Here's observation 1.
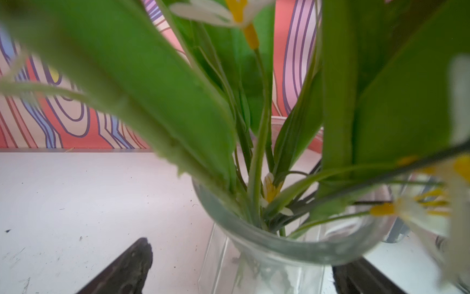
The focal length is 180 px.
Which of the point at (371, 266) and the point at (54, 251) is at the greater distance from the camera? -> The point at (54, 251), it's more distant.
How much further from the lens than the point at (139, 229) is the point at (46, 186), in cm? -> About 3.9 cm.
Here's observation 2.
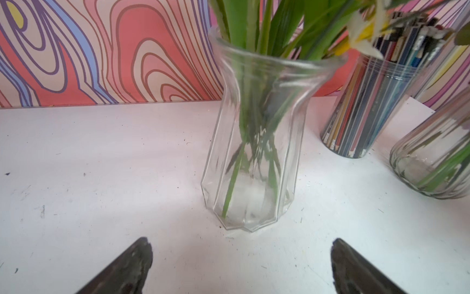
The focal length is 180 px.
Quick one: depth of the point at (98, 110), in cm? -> About 34.4 cm from the camera.
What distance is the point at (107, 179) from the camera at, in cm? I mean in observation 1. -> I'd say 30.8 cm.
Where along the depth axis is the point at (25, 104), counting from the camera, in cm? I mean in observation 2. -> The point at (25, 104) sits about 35.6 cm away.
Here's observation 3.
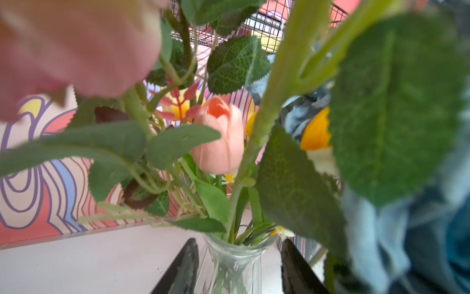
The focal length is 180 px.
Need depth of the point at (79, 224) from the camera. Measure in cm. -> Maybe 39.4 cm.
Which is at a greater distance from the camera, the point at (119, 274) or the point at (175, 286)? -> The point at (119, 274) is further.
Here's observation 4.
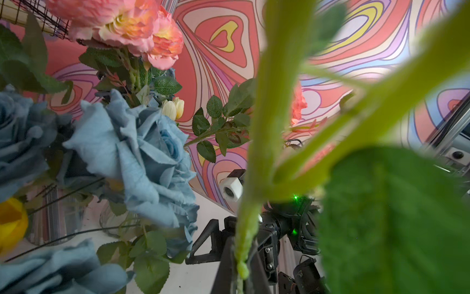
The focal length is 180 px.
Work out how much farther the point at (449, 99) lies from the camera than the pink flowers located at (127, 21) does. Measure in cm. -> It's 43.0 cm deeper.
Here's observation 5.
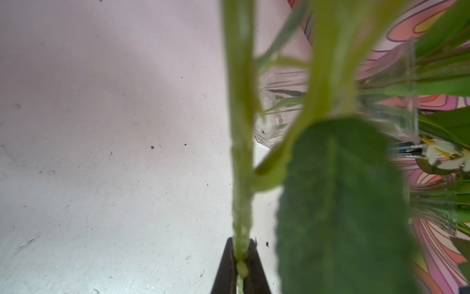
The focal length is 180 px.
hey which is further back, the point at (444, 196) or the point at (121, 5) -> The point at (444, 196) is further away.
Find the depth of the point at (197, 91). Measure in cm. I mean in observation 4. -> 70.8 cm, roughly.
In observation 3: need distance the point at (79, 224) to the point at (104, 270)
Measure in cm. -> The distance is about 13.9 cm.
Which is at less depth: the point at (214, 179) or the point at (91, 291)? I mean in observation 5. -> Going with the point at (91, 291).
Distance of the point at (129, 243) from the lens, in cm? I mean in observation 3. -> About 37.0 cm from the camera.
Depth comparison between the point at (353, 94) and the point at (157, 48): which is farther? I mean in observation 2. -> The point at (157, 48), it's more distant.
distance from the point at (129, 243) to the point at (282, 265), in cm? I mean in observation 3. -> I get 39.0 cm.
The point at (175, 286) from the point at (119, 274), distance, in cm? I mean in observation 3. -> About 33.9 cm.
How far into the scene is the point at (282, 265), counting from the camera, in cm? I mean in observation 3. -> The camera is 8.7 cm from the point at (282, 265).
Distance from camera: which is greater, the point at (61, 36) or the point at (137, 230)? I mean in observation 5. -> I think the point at (137, 230).
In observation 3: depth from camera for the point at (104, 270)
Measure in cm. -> That's 31.6 cm.
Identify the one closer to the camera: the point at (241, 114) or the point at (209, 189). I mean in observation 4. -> The point at (241, 114) is closer.
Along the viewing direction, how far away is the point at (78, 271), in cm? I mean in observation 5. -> Around 14.1 cm.
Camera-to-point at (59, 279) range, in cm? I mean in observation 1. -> I'd say 19.7 cm.
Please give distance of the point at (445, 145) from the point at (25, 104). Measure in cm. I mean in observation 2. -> That's roughly 70.3 cm.
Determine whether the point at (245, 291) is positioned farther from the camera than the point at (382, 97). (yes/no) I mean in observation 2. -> No.
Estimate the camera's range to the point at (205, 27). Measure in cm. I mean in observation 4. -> Its depth is about 65.0 cm.
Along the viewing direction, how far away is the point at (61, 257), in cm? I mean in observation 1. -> I'd estimate 21.3 cm.
